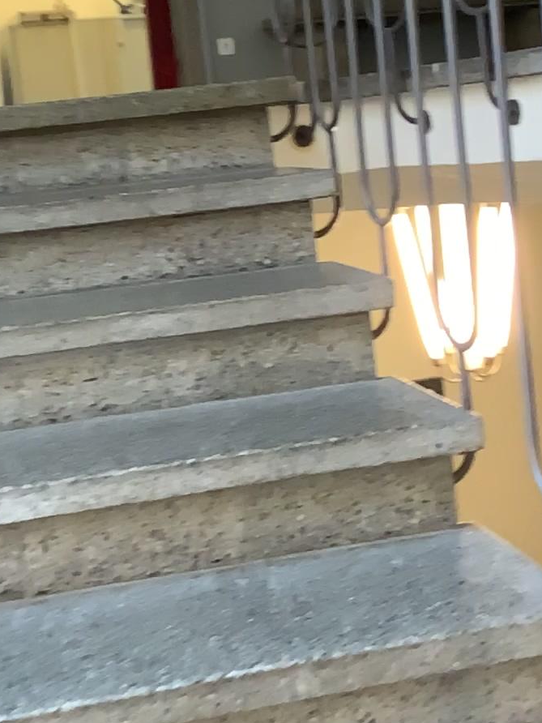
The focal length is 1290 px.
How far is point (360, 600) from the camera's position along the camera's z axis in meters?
1.64

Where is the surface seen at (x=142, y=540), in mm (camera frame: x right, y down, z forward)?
(-174, 239, 1763)

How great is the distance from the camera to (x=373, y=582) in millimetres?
1689

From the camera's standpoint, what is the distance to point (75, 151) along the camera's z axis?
2516 mm

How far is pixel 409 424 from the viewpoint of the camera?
1857 millimetres

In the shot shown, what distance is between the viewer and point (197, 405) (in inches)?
78.4

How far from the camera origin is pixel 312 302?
81.2 inches

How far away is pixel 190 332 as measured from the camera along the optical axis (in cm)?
202

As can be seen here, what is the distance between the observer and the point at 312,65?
8.26 feet

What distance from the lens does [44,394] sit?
2.00 meters
